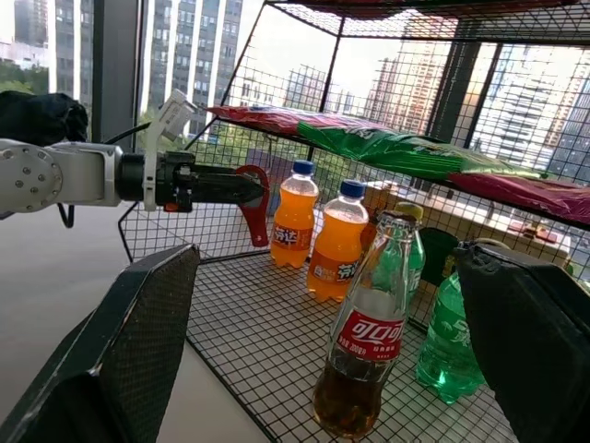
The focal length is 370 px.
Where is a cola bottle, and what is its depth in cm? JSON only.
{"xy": [367, 328], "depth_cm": 26.3}
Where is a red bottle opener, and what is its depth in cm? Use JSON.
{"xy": [253, 209], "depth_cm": 39.4}
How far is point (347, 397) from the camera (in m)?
0.28
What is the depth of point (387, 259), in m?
0.27
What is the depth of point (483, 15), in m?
0.33
